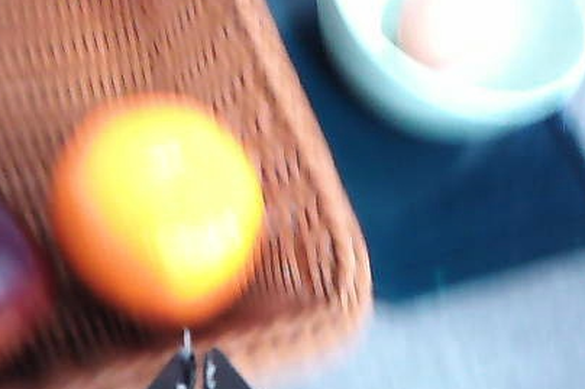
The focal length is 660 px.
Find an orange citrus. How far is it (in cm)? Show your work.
Pixel: (158, 206)
Endpoints: (64, 152), (251, 262)
Apparent size = sqrt((251 - 64)^2 + (262 - 152)^2) = 217 px
Physical size: about 7.7 cm
Distance from the camera = focal length * physical size / apparent size = 660 * 7.7 / 217 = 23.4 cm
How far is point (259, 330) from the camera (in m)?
0.22
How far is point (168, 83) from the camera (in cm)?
30.2
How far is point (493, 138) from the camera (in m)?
0.36
